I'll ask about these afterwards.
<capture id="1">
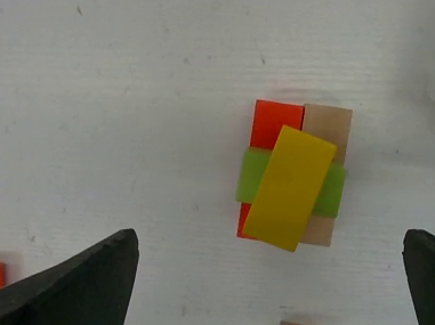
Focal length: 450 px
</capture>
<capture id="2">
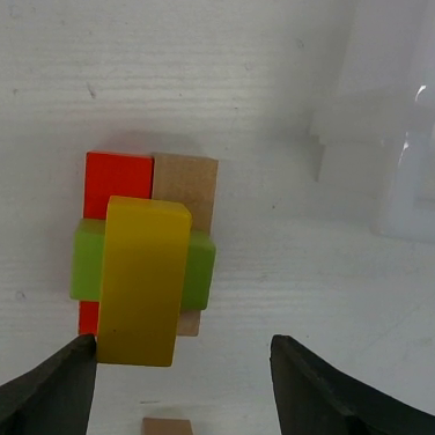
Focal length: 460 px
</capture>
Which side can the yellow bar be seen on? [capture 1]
Right
